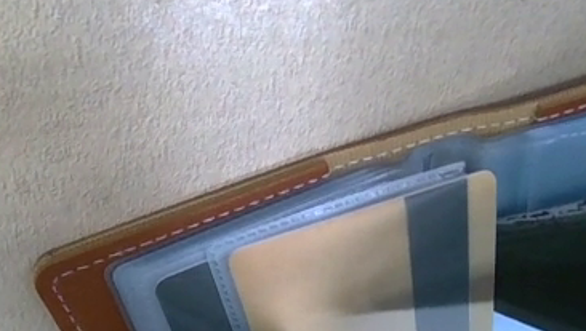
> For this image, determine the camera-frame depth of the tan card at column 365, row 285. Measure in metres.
It's roughly 0.146 m from the lens.
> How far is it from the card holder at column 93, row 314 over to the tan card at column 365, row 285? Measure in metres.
I'd say 0.056 m.
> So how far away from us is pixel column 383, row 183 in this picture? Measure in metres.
The depth is 0.134 m.
